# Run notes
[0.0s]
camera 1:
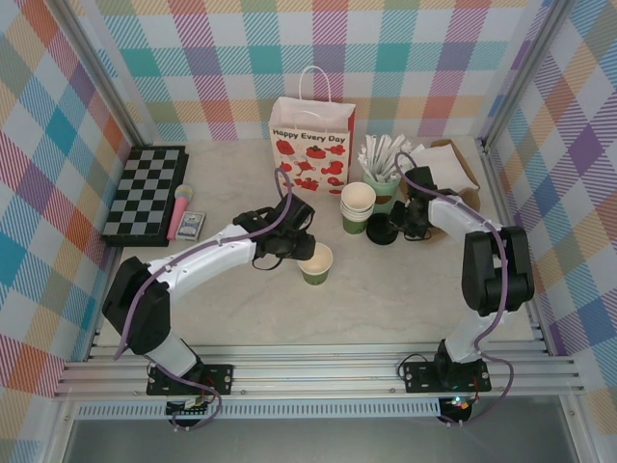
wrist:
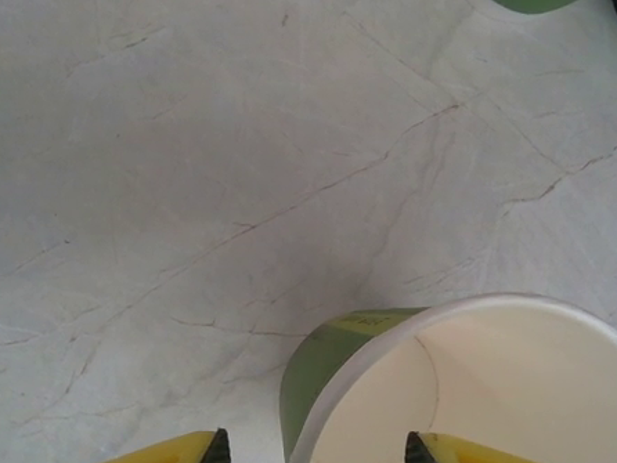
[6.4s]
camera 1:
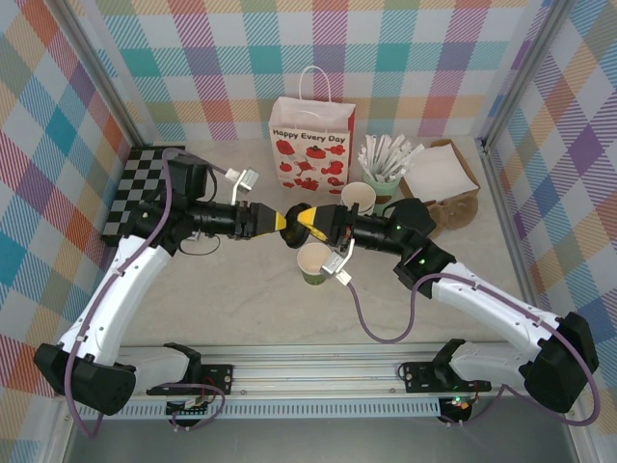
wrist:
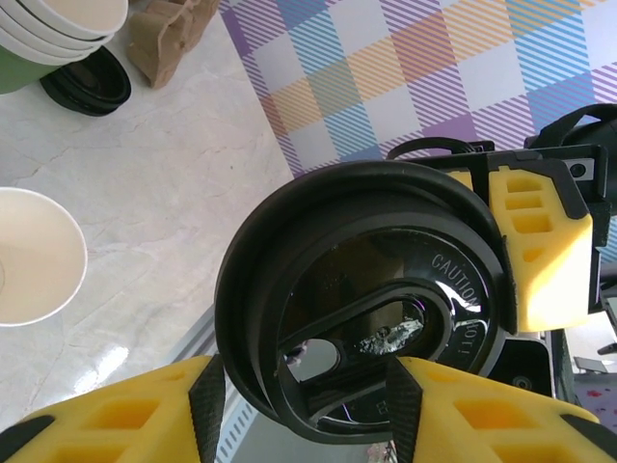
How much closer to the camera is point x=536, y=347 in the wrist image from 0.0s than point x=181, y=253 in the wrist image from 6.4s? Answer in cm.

34.9

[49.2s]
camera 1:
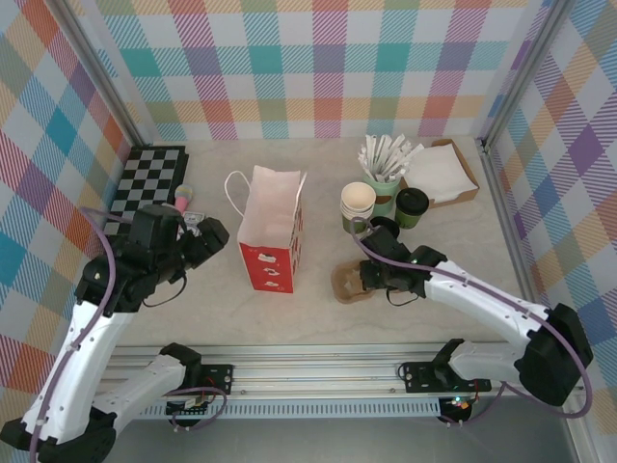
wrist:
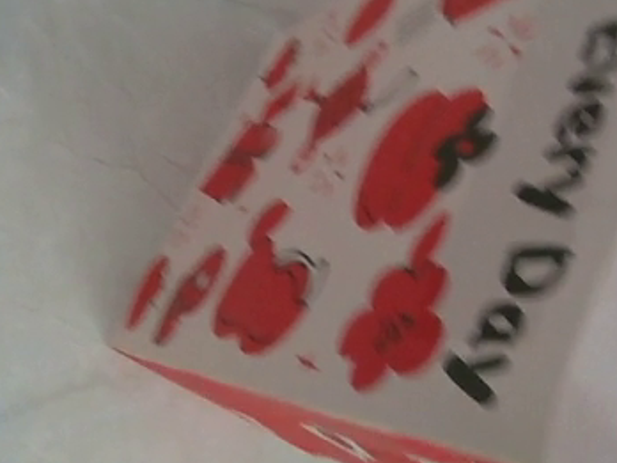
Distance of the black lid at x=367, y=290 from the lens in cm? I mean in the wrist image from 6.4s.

10.2

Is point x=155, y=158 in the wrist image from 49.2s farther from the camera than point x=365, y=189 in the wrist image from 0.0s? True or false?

true

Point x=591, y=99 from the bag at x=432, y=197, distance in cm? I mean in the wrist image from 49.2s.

5.1

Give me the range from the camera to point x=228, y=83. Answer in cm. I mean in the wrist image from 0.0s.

20.9

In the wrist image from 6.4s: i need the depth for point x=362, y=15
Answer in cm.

66.3

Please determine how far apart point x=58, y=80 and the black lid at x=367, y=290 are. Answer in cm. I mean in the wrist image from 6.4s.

39.4

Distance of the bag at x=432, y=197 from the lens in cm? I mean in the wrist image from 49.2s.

20.6

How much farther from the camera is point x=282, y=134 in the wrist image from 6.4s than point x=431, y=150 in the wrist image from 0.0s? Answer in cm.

60.4

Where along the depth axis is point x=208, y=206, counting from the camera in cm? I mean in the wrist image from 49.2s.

35.0

